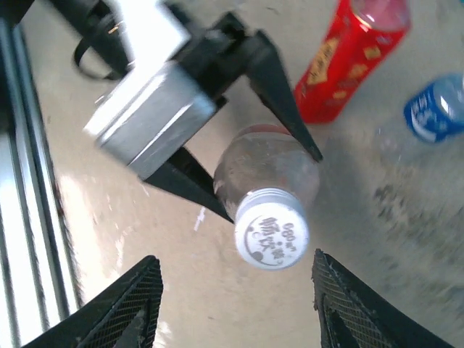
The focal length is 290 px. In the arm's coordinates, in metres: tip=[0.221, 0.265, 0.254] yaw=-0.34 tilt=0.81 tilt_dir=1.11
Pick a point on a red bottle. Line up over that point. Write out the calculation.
Red bottle: pixel (367, 28)
Where the gripper would land: (210, 266)
Error right in the image ~ 0.122 m
Error up in the image ~ 0.191 m
Image right, in the arm's axes = (cos(yaw), sin(yaw)) = (cos(-0.34), sin(-0.34)) = (0.943, -0.333)
Image up, in the arm's axes = (-sin(yaw), cos(yaw)) = (0.333, 0.943)
Move = error right * image right + error up * image up = 0.122 * (0.943, -0.333) + 0.191 * (0.333, 0.943) = (0.179, 0.139) m
Target = tip + move = (0.221, 0.265) + (0.179, 0.139) = (0.400, 0.404) m
Length of the move = sqrt(0.179**2 + 0.139**2) = 0.227 m
Lined up before moving (within 0.02 m)? 0.227 >= 0.02, so no
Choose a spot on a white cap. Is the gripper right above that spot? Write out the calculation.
White cap: pixel (271, 225)
Where the gripper would land: (210, 266)
Error right in the image ~ 0.015 m
Error up in the image ~ 0.016 m
Image right, in the arm's axes = (cos(yaw), sin(yaw)) = (cos(-0.34), sin(-0.34)) = (0.943, -0.333)
Image up, in the arm's axes = (-sin(yaw), cos(yaw)) = (0.333, 0.943)
Move = error right * image right + error up * image up = 0.015 * (0.943, -0.333) + 0.016 * (0.333, 0.943) = (0.019, 0.010) m
Target = tip + move = (0.221, 0.265) + (0.019, 0.010) = (0.240, 0.275) m
Length of the move = sqrt(0.019**2 + 0.010**2) = 0.021 m
Lined up (within 0.02 m)? 0.021 >= 0.02, so no
